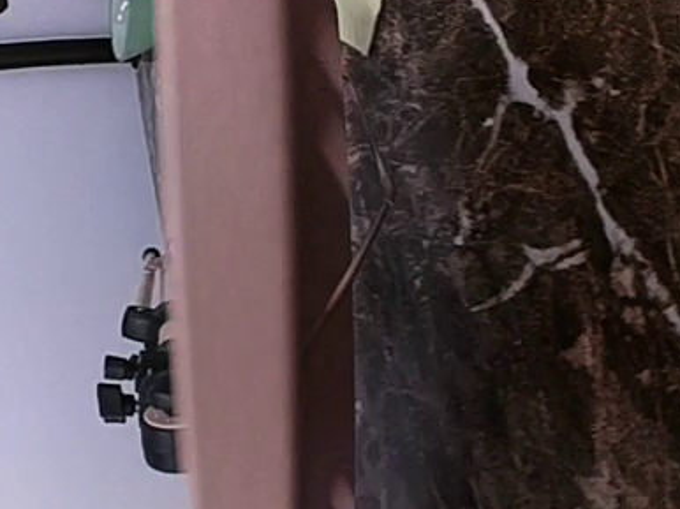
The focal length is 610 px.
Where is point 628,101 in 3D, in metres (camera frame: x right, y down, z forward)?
(0.096, -0.052, 0.183)

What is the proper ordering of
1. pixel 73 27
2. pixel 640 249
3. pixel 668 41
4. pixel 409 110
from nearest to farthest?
pixel 668 41 → pixel 640 249 → pixel 409 110 → pixel 73 27

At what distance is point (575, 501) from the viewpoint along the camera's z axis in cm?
21.3

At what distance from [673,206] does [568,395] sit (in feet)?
0.274

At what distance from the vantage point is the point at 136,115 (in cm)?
83.4

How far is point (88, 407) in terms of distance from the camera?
676 mm

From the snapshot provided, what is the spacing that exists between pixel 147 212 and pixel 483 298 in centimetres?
62.8

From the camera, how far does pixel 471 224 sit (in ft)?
0.851

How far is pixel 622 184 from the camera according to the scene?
19.0 cm

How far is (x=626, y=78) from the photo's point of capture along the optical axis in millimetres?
182

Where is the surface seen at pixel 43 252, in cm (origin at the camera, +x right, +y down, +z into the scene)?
(-38.0, -0.8, 71.3)

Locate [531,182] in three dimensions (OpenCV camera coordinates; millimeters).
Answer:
(74, -29, 227)

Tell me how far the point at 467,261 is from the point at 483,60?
87mm

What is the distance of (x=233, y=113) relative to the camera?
1.93 inches

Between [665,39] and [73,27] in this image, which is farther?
[73,27]

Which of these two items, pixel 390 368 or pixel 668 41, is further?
pixel 390 368

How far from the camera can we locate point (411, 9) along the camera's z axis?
0.275 m

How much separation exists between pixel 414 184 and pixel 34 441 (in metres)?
0.584

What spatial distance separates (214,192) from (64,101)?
868 mm

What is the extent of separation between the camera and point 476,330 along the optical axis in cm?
26.3

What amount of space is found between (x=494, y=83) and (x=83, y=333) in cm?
62.5

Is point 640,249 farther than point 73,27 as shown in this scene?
No

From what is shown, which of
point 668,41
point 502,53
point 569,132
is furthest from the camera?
point 502,53
